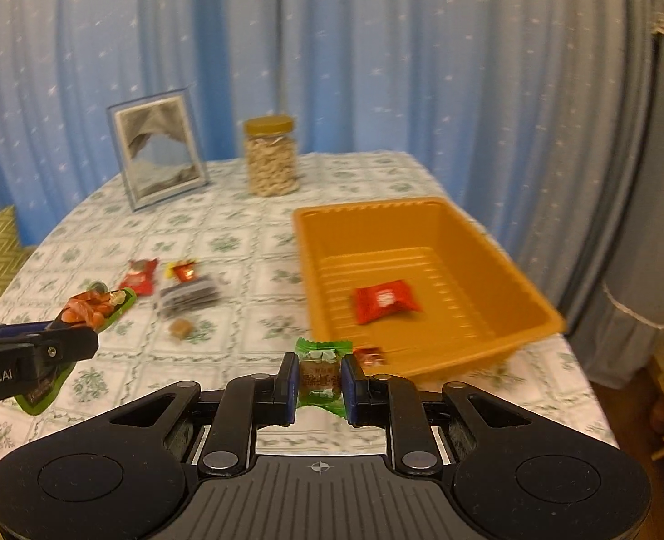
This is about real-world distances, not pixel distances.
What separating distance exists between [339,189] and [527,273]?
40.21 inches

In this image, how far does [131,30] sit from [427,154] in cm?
93.2

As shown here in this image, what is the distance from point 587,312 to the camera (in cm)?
109.5

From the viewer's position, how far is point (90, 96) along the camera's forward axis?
2.330 ft

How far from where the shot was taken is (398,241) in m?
0.458

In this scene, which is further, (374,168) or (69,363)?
(374,168)

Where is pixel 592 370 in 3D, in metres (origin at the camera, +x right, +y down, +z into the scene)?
(1.071, 0.397, 1.044)

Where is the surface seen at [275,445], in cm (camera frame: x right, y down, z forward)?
(-4.3, 13.6, 23.7)

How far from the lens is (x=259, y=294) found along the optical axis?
15.34 inches

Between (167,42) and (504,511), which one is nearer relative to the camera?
(504,511)

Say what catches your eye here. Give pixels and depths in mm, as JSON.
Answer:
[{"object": "small red candy", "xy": [369, 357], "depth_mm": 295}, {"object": "small green-wrapped candy", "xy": [321, 371], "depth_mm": 127}, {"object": "small brown candy", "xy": [181, 329], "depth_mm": 331}, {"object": "orange tray", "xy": [411, 212], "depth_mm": 448}]

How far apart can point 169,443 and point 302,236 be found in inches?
12.58

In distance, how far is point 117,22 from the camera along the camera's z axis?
1.957 feet

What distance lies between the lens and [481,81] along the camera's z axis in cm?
81.3

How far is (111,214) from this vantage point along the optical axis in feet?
1.941

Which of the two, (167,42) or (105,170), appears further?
(105,170)

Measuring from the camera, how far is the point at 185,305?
35.8 centimetres

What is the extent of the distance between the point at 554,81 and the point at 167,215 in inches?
44.99
